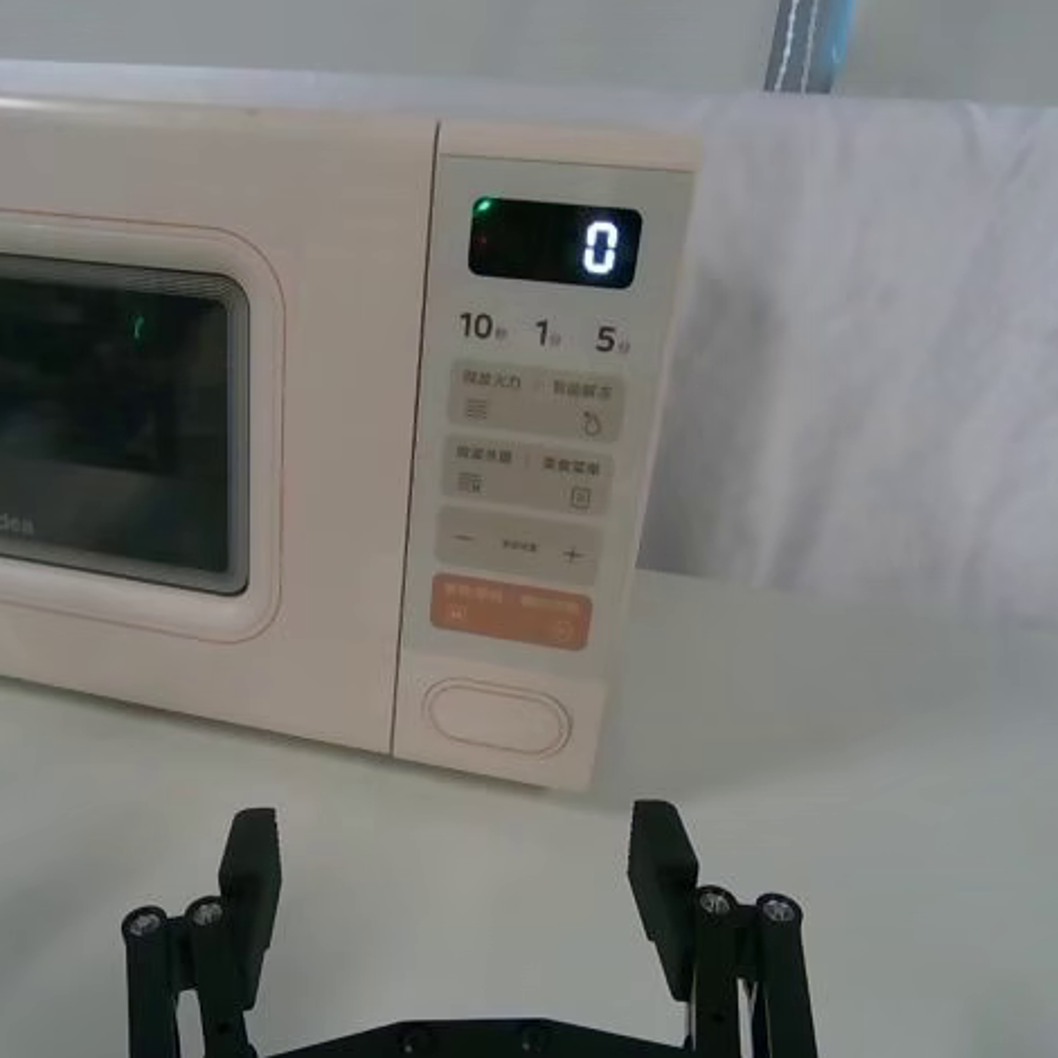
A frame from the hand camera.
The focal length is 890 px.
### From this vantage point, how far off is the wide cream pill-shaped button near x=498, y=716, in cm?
34.6

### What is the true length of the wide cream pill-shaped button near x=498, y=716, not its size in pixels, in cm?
5.8

